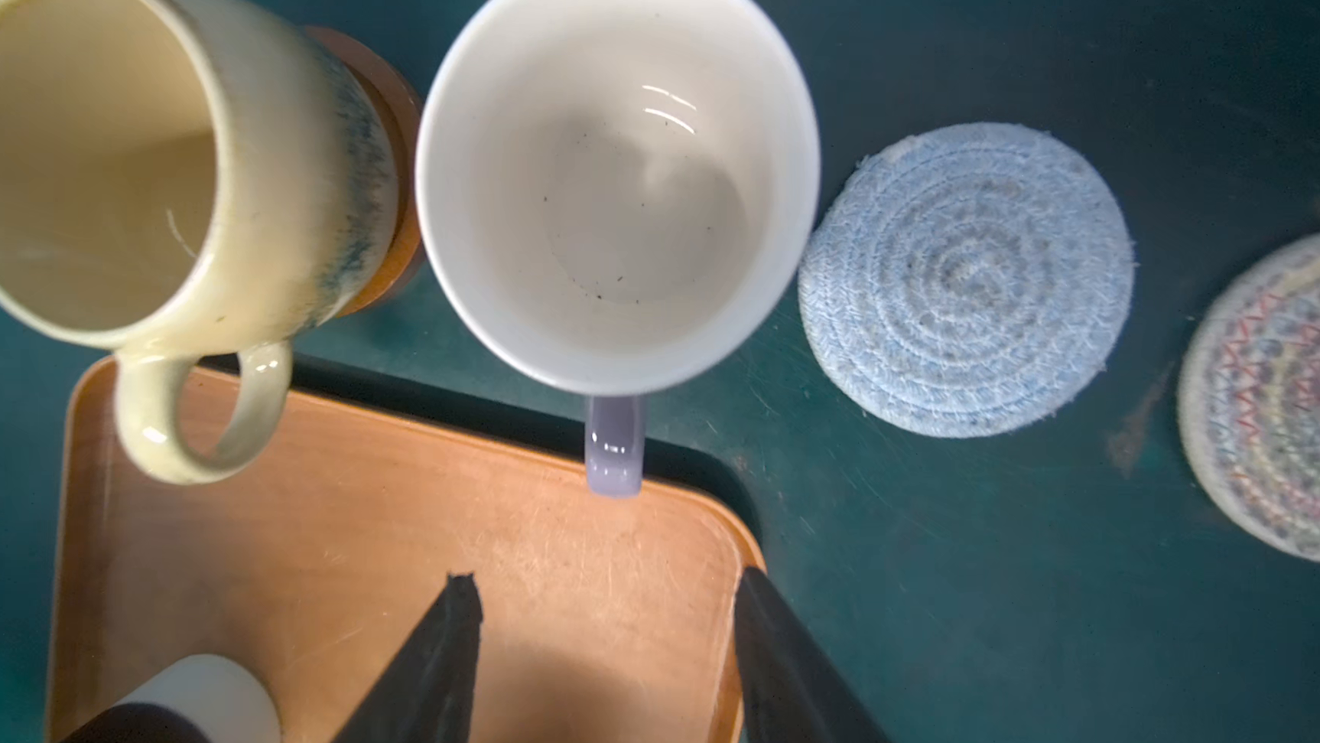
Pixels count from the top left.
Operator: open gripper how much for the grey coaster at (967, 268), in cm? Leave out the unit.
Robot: 10.8
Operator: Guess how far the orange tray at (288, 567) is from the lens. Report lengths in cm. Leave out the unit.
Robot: 23.1
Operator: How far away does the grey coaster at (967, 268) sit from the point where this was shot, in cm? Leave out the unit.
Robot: 18.6
